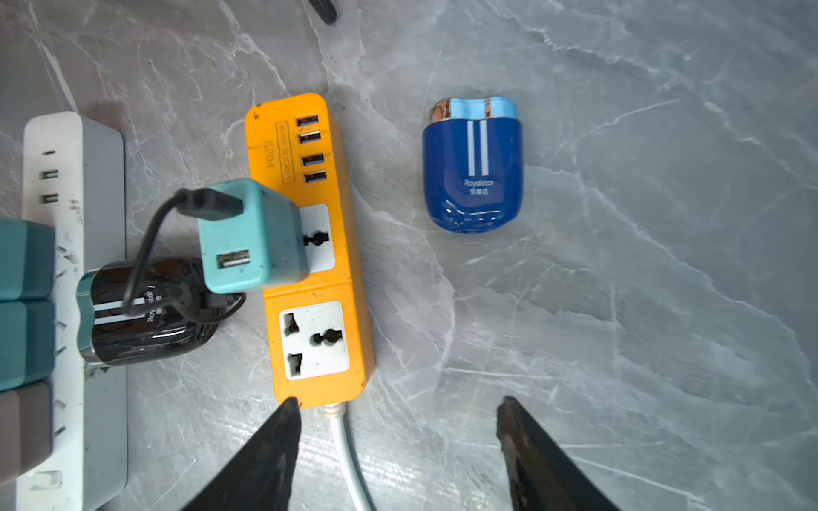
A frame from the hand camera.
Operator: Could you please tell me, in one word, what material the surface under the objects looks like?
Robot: Marble
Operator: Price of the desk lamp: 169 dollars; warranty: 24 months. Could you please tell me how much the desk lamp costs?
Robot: 169 dollars
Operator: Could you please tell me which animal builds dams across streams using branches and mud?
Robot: The beaver
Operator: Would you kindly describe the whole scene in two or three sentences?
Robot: A yellow-orange power strip with a teal cube plugged into it lies on a grey, veined surface, with a small blue Royalstar device to its right. On the left are a white power strip holding teal and brownish blocks, and a dark, glossy device with a black cable near it. Two dark gripper fingers reach in from the bottom edge.
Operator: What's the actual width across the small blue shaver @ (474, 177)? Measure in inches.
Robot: 2.1 inches
